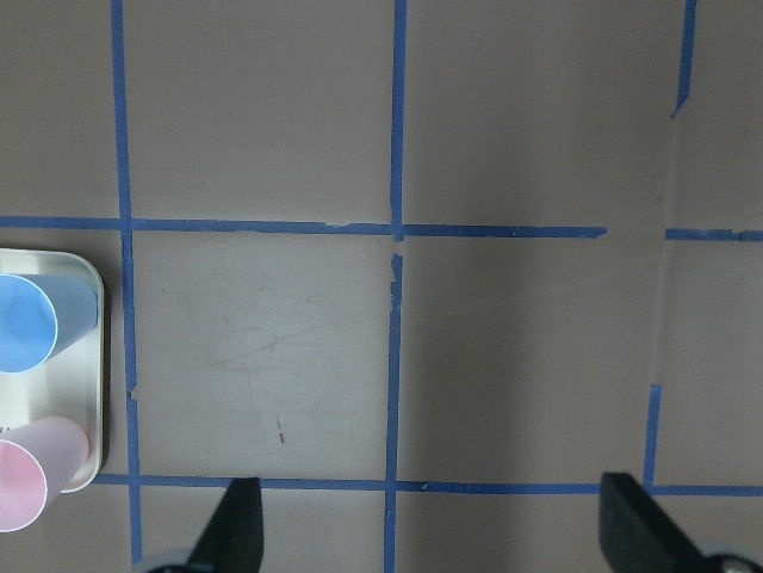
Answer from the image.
Along the gripper's pointing direction, the IKEA cup at (36, 319) lies ahead of the fingertips by 315 mm.
Taken left-right from the claw, the IKEA cup at (36, 319) is located 316 mm to the left.
